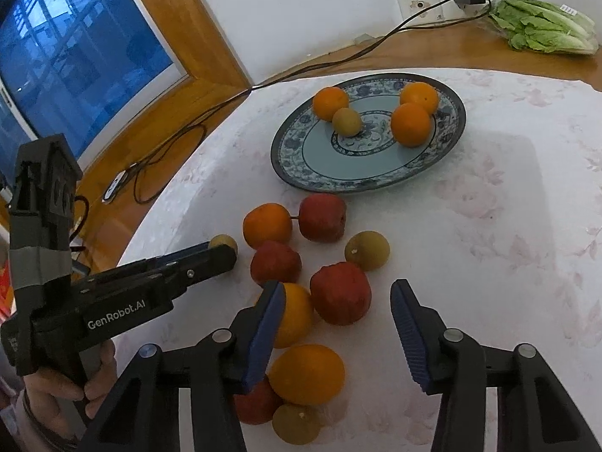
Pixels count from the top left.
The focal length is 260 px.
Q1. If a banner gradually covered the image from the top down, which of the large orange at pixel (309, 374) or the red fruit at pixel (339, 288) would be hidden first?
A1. The red fruit.

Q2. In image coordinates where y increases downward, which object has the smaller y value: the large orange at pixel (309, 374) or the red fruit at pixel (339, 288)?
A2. The red fruit.

